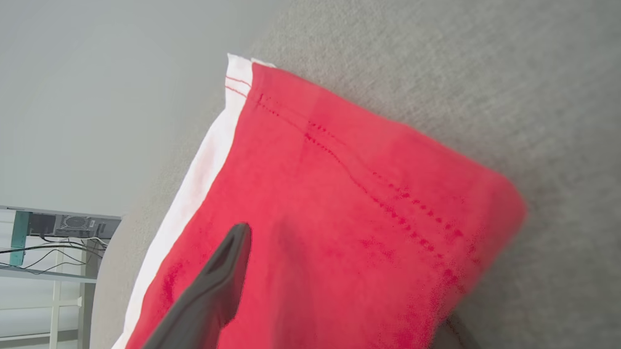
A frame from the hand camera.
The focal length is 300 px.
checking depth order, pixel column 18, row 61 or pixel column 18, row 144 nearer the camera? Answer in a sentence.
The nearer one is pixel column 18, row 61.

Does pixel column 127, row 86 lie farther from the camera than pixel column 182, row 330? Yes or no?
yes

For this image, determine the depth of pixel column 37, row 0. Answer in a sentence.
It's 389 millimetres away.

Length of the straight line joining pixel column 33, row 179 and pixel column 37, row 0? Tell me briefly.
About 466 millimetres.

